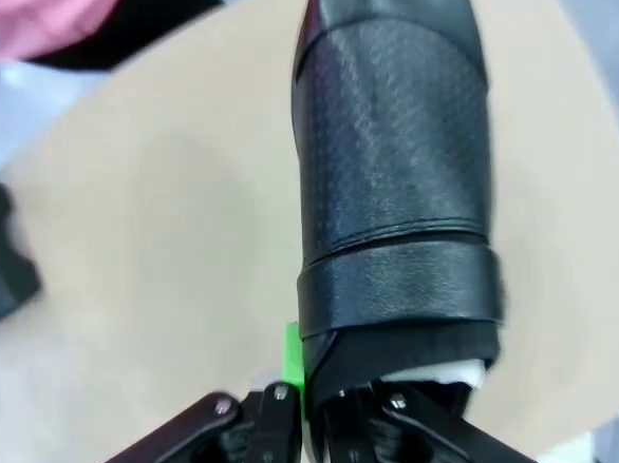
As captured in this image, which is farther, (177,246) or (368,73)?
(177,246)

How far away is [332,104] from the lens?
0.123m

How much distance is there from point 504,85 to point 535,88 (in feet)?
0.110

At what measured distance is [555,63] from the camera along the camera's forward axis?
0.984 feet

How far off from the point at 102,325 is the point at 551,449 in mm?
552

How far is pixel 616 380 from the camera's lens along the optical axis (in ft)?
1.013

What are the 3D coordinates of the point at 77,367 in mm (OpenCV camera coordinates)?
(-307, 179, 419)

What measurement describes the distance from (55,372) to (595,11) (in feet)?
6.309

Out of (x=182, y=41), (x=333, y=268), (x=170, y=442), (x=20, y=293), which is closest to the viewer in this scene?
(x=170, y=442)

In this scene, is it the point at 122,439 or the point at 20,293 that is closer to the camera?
the point at 20,293

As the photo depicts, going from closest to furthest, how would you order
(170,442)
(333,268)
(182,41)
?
(170,442)
(333,268)
(182,41)

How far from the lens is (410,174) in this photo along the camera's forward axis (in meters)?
0.110

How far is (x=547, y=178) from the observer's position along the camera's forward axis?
1.026 feet

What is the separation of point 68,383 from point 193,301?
25.8 cm

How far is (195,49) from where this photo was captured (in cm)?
35.9

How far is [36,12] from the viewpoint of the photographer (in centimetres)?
35.3

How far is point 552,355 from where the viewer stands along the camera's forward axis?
32.2cm

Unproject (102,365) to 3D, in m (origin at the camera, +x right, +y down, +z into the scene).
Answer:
(-0.258, 0.167, 0.410)

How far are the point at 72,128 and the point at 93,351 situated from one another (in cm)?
27.9

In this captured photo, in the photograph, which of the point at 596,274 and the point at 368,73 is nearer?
the point at 368,73

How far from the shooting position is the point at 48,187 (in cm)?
40.5

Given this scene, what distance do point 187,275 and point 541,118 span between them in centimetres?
38.6

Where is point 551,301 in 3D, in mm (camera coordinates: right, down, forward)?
(238, 67, 320)
